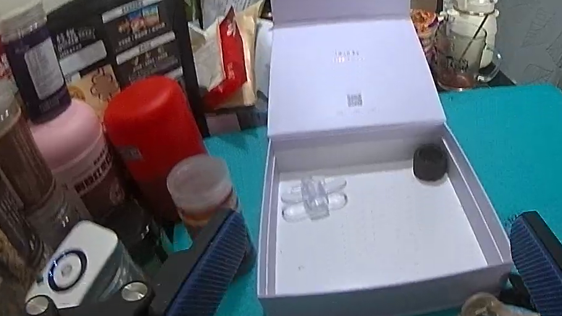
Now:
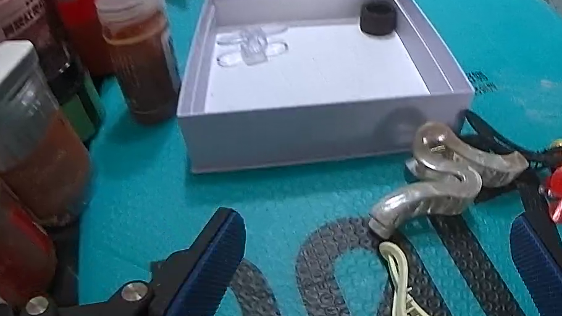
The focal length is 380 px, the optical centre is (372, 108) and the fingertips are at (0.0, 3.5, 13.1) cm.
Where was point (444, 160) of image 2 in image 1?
out of view
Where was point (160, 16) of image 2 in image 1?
[229, 199]
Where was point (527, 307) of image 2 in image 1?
out of view
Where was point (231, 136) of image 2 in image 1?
[302, 306]
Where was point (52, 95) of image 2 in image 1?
[136, 265]
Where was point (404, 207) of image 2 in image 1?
out of view
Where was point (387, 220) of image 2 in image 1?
out of view
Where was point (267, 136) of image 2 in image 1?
[335, 308]
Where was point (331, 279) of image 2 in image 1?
out of view
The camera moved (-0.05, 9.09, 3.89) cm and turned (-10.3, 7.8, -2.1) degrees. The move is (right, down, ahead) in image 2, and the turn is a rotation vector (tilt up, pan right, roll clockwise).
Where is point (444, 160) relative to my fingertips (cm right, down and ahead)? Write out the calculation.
In image 1: out of view, so can't triangulate
Estimated depth ≈ 26.1 cm
Right of the camera = (x - centre x) · depth / focal length = (444 - 372) · 26.1 / 380 = 4.9 cm
Down from the camera = (y - centre y) · depth / focal length = (160 - 108) · 26.1 / 380 = 3.6 cm
From the fingertips = (right, down, depth) - fingertips = (4.9, 3.6, 26.1) - (0.0, 3.5, 13.1) = (4.9, 0.1, 13.0) cm
If I closed now, would that point be between the fingertips? no
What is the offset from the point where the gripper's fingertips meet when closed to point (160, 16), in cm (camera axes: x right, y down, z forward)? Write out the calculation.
In image 1: (229, 199)
Lens distortion: too large to triangulate
Estimated depth ≈ 25.9 cm
Right of the camera ≈ -16.7 cm
Down from the camera ≈ -7.2 cm
From the fingertips = (right, down, depth) - fingertips = (-16.7, -7.2, 25.9) - (0.0, 3.5, 13.1) = (-16.7, -10.7, 12.8) cm
If I closed now, would that point be between the fingertips? no
